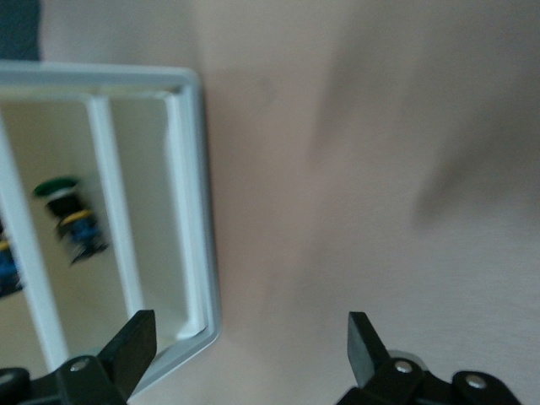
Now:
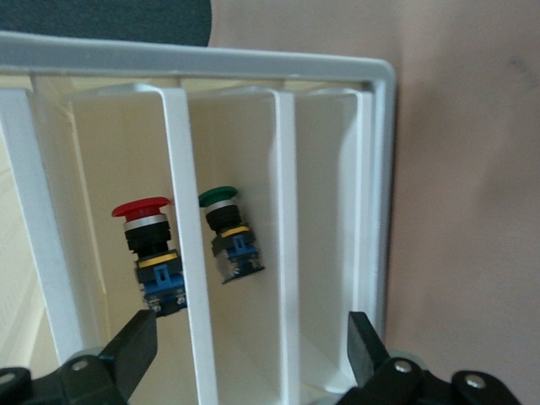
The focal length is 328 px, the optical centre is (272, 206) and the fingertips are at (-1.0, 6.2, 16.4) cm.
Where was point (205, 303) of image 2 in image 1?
[45, 280]
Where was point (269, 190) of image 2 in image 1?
[100, 180]
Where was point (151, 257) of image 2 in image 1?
out of view
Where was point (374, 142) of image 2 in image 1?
[188, 134]
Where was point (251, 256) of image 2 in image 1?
[94, 235]
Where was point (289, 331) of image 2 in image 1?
[131, 293]
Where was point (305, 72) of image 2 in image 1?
[114, 82]
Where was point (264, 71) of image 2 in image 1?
[75, 81]
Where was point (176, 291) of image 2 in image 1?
[16, 272]
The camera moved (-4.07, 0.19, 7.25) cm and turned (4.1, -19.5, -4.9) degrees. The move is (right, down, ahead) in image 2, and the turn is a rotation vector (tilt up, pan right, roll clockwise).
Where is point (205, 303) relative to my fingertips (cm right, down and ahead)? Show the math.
In image 1: (45, 280)
Lens distortion: small, but the shift is too small to rely on once the turn is undone
Depth ≈ 19.0 cm
Right of the camera = (x − centre x) × depth ÷ focal length = (205 − 272) × 19.0 ÷ 328 = -3.9 cm
Down from the camera = (y − centre y) × depth ÷ focal length = (303 − 206) × 19.0 ÷ 328 = 5.6 cm
Offset = (right, down, depth) − fingertips = (-3.9, 5.6, 19.0) − (-1.0, 6.2, 16.4) = (-2.9, -0.6, 2.6) cm
Between the fingers? no
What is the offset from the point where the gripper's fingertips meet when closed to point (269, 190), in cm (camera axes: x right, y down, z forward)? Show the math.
In image 1: (100, 180)
Lens distortion: small
Without the rotation = (100, 180) rotated by (-4.1, 19.5, 4.9) degrees = (227, 197)
Disparity in x = 227 − 269 = -42 px
Pixels from centre = 227 − 272 = -45 px
Depth = (focal length × move right − pixels from centre × move ahead) ÷ disparity = (328 × (-4.07) − (-45) × 7.25) ÷ (-42) = (-1334.96 − (-326.25)) ÷ (-42) = -1008.71 ÷ (-42) = 24.0 cm
Right of the camera = (x − centre x) × depth ÷ focal length = (269 − 272) × 24.0 ÷ 328 = -0.2 cm
Down from the camera = (y − centre y) × depth ÷ focal length = (190 − 206) × 24.0 ÷ 328 = -1.2 cm
Offset = (right, down, depth) − fingertips = (-0.2, -1.2, 24.0) − (-1.0, 6.2, 16.4) = (0.8, -7.4, 7.6) cm
Between the fingers? no
